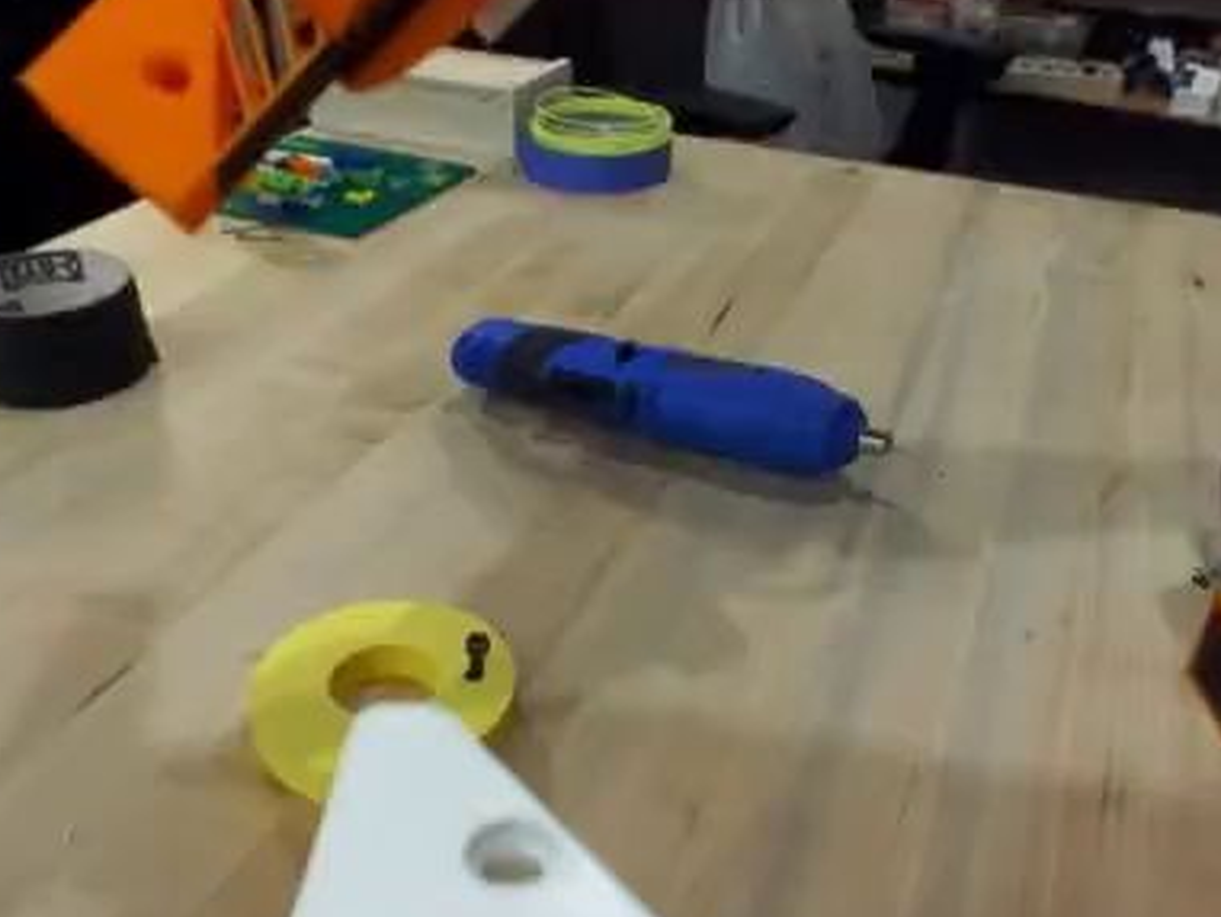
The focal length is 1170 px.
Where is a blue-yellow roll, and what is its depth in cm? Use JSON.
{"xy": [588, 126], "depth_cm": 87.2}
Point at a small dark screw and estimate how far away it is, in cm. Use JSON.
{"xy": [479, 655], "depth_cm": 39.8}
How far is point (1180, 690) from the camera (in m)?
0.435
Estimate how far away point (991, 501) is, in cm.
53.6
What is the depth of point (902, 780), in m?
0.391
